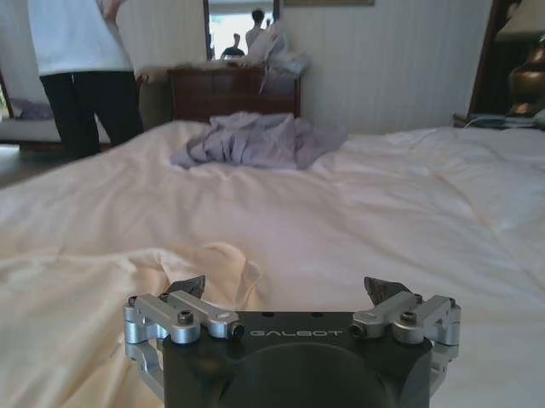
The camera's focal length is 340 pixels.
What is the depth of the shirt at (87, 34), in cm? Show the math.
True size ≈ 31.5 cm
Opposite edges: (32, 37), (118, 33)
Apparent size = sqrt((118 - 32)^2 + (37 - 33)^2) = 86 px
Depth = focal length * true size / apparent size = 340 * 31.5 / 86 = 124.5 cm
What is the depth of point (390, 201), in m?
0.678
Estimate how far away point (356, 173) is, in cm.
90.3
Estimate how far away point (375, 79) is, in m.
3.114
